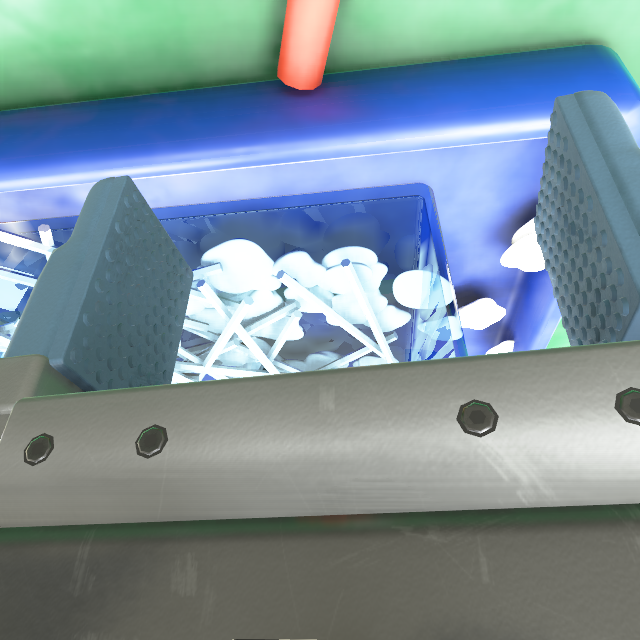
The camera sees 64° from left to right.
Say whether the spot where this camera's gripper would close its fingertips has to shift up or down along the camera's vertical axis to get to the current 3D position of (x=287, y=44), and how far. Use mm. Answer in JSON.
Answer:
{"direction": "up", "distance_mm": 81}

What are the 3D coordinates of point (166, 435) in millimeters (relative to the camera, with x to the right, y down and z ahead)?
(-21, 16, 70)

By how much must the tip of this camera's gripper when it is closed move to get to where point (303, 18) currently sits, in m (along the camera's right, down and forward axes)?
(-0.011, -0.084, 0.066)

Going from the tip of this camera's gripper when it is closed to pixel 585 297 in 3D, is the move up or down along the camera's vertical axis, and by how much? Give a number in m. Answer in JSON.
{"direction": "down", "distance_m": 0.025}

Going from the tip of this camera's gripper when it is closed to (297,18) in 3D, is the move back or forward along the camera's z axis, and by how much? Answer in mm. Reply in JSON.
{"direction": "forward", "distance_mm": 66}

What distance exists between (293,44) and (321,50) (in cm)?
1.1

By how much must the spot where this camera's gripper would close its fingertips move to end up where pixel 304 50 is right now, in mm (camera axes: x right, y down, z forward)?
(-11, -77, 75)

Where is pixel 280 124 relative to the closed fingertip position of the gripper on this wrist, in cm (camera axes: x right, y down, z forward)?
(-2.1, -5.0, 8.1)

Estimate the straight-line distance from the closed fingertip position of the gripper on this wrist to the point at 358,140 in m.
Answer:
0.087

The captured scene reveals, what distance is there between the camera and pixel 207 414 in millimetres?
71

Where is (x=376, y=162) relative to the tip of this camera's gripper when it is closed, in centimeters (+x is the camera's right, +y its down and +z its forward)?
(2.4, -5.1, 13.3)

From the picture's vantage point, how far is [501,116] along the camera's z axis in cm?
19.9

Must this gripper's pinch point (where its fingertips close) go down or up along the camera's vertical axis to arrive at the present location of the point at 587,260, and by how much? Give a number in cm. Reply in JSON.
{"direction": "down", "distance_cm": 1.9}

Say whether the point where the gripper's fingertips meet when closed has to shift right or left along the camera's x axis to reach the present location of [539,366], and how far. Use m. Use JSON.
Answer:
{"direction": "right", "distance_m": 0.022}

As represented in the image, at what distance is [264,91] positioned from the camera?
8.81 inches

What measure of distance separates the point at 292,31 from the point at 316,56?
0.013 meters

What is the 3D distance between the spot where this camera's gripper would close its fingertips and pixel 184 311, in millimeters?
53

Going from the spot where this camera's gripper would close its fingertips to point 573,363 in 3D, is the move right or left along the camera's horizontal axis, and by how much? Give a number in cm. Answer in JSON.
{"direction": "right", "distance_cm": 2.6}

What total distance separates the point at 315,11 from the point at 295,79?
0.028 metres

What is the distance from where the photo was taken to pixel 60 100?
0.787 feet
